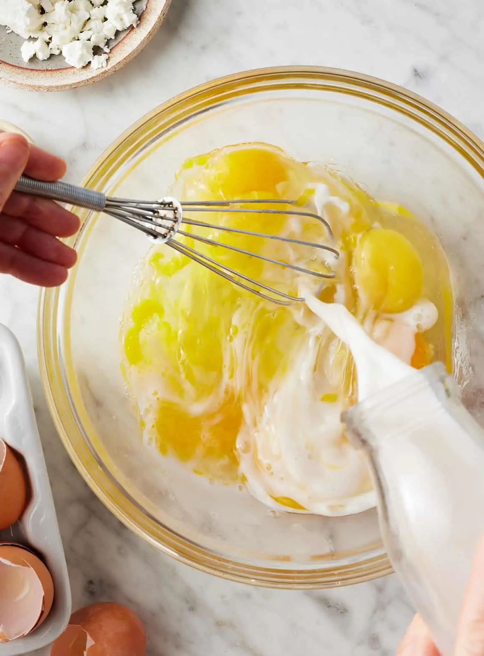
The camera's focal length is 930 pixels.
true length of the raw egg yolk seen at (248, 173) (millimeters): 41
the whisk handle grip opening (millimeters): 8
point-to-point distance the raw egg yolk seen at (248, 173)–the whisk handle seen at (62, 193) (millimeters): 132
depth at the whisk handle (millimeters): 396
